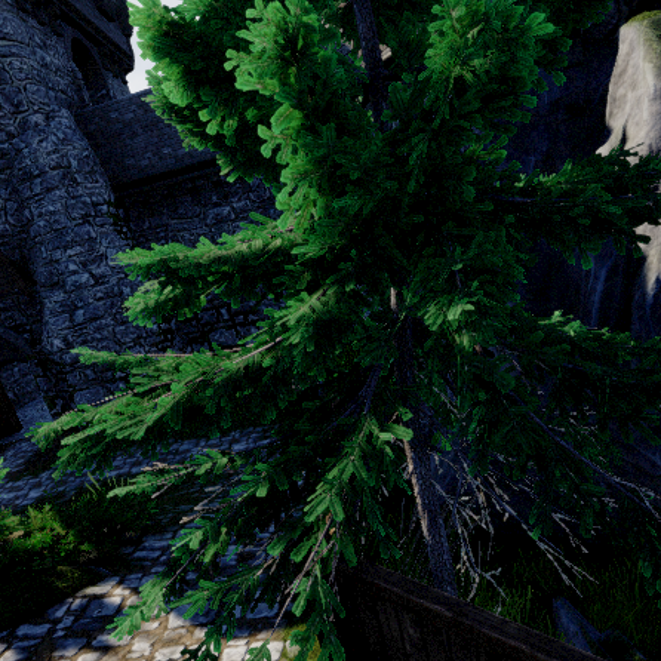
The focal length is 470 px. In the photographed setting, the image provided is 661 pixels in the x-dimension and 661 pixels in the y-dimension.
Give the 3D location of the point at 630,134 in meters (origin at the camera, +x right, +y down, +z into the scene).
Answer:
(3.97, -2.57, 6.21)

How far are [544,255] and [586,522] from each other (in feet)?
20.2

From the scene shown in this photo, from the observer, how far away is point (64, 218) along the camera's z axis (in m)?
15.8

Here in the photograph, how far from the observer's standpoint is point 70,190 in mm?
15812

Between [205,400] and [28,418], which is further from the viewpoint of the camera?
[28,418]

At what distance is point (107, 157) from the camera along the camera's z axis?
17746 mm

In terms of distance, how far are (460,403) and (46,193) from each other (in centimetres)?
1647

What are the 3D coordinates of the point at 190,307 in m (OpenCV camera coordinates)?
(-1.11, -0.17, 3.88)

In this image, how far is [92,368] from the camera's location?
16.4 metres

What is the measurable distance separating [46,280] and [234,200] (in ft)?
21.9

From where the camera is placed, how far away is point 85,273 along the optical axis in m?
15.8

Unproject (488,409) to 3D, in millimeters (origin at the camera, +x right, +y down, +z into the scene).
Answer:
(1044, 528, 3034)

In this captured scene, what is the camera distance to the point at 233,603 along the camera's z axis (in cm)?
278

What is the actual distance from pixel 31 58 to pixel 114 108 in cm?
246

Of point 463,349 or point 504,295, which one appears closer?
point 504,295

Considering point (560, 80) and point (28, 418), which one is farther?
point (28, 418)

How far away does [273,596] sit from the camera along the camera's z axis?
2.91 meters

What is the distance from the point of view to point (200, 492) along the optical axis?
9.77 metres

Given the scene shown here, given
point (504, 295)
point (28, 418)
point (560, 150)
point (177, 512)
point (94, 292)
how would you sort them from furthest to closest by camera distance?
point (28, 418) → point (94, 292) → point (177, 512) → point (560, 150) → point (504, 295)

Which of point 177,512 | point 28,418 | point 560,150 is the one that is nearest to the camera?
point 560,150

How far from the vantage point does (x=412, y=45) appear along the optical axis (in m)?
3.78

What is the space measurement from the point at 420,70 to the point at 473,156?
3.06ft

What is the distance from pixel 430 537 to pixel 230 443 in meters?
9.20
